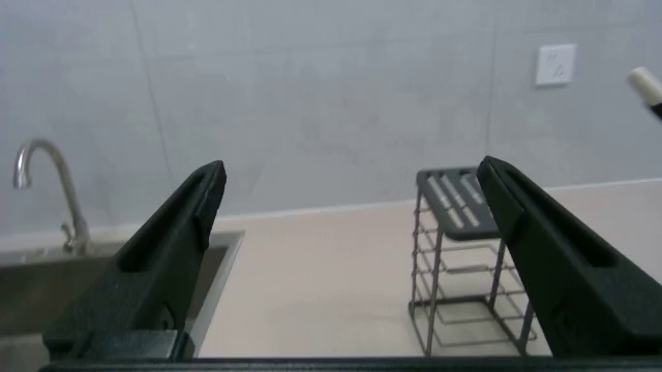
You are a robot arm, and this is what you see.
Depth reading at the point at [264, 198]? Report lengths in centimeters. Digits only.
84.5
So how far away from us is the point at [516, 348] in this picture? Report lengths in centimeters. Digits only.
42.2
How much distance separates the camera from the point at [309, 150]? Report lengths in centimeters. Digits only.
81.8
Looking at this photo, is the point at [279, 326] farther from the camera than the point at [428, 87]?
no
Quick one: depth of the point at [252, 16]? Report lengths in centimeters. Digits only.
71.8
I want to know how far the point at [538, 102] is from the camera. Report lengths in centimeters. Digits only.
83.2
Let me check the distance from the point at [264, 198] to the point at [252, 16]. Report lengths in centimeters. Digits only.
41.4
